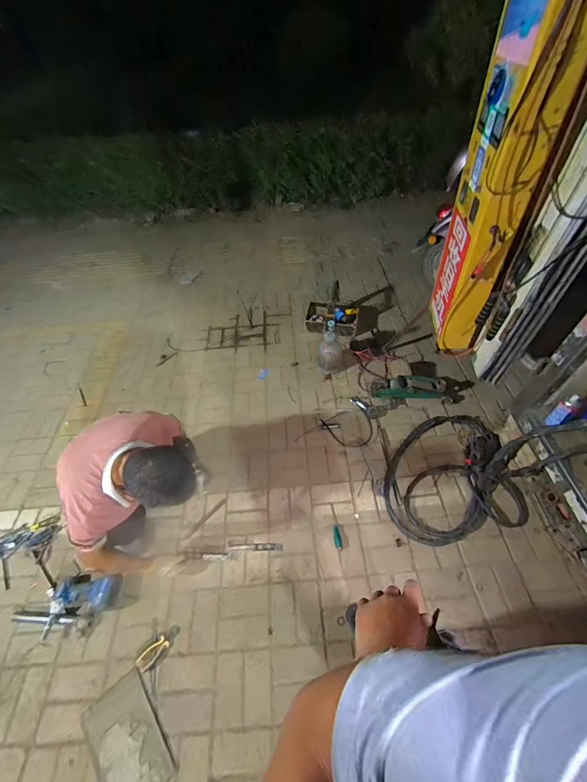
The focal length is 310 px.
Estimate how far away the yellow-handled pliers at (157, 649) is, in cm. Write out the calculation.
Edges: (177, 625), (138, 670)
True size across the line of sight ~ 21.7 cm
Size in pixels = sqrt((177 - 138)**2 + (670 - 625)**2) = 60 px
Depth = focal length * true size / size in pixels = 310 * 21.7 / 60 = 112.1 cm
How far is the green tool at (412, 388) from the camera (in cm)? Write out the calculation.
Edges: (370, 387), (445, 388)
True size across the line of sight ~ 40.4 cm
Size in pixels = sqrt((445 - 370)**2 + (388 - 387)**2) = 75 px
Depth = focal length * true size / size in pixels = 310 * 40.4 / 75 = 167.0 cm
